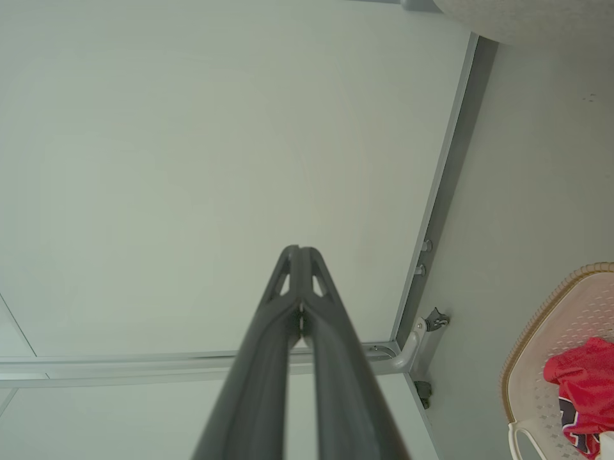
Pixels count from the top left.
So how far is the spot at [440, 193] from the spot at [292, 114]? Measure in inches.

Around 18.9 inches, point to point.

Is it more than 56 inches from the camera to the spot at [440, 193]? Yes or no?

No

I need to know which is nearer the camera, the spot at [315, 171] or the spot at [600, 126].

It looks like the spot at [600, 126] is nearer.

Determine whether the spot at [292, 114] or the spot at [553, 280] is closer to the camera.

Going with the spot at [553, 280].

For this image, is the spot at [141, 64] less than 50 inches away from the camera? Yes or no?

Yes

depth from camera for the spot at [510, 194]
Measure in inches.

Maybe 25.4 inches.

Next, the distance between the spot at [510, 194] and the spot at [315, 171]. Measure in inches.

About 16.0 inches apart.

The spot at [141, 64] from the spot at [600, 126], distance? Measure in inches.

Straight line: 31.0 inches.

